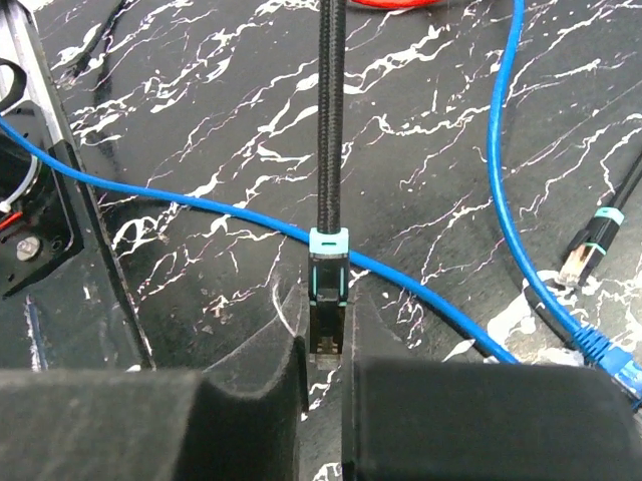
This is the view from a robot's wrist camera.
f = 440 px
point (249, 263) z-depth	27.5 cm.
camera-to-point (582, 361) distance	19.0 cm.
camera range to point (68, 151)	38.1 cm.
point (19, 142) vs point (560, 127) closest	Point (560, 127).
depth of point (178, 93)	37.0 cm.
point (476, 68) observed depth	27.8 cm.
